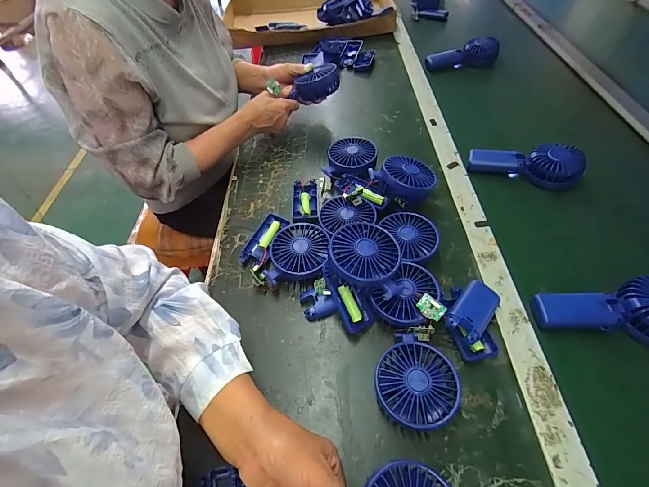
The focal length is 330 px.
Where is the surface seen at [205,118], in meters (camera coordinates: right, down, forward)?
(-0.223, -0.233, 0.616)

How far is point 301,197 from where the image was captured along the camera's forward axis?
570mm

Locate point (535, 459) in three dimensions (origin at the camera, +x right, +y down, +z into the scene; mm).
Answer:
(213, 218, 332)

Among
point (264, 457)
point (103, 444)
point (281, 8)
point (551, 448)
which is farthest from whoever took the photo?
point (281, 8)

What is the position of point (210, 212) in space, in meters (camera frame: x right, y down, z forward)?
(-0.265, -0.073, 0.769)

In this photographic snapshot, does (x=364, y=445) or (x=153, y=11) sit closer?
(x=364, y=445)

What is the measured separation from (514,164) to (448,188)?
0.131 m

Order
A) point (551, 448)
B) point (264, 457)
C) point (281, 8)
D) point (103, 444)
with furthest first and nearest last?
1. point (281, 8)
2. point (551, 448)
3. point (264, 457)
4. point (103, 444)

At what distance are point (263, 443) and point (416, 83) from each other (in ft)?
2.652

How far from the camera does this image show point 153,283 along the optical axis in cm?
34.7

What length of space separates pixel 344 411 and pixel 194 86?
58.4 centimetres

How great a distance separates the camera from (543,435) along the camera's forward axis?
1.125 feet

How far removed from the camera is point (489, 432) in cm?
35.2

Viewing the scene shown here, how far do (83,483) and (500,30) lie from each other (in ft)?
4.336

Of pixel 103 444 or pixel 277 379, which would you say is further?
pixel 277 379

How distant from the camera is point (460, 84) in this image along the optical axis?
884mm

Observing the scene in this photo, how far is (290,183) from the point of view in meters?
0.611

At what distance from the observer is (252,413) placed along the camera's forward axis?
0.972 feet

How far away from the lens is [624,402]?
393 millimetres

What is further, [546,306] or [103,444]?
[546,306]

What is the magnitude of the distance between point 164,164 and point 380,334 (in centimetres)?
44.6

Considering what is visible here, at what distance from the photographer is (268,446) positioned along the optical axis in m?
0.284

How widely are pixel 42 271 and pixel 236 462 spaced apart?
0.223 metres
